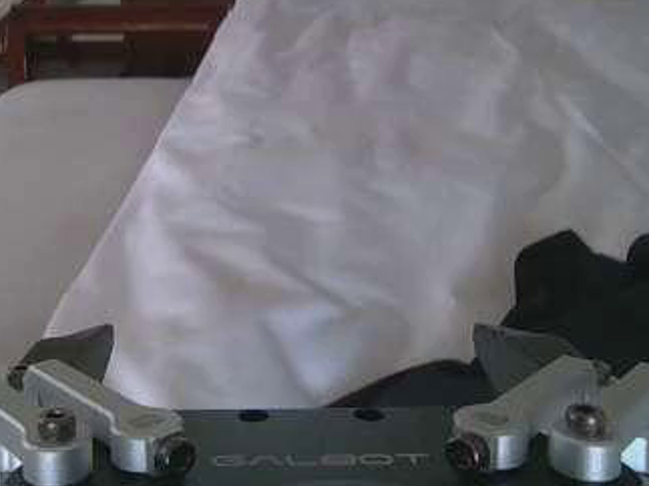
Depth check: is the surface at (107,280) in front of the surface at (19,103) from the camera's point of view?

yes

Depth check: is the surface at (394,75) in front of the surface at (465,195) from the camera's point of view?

no

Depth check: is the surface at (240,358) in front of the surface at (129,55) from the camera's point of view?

yes

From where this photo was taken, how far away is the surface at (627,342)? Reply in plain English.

About 39.0 cm.

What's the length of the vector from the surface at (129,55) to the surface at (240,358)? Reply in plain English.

I get 287.2 cm.

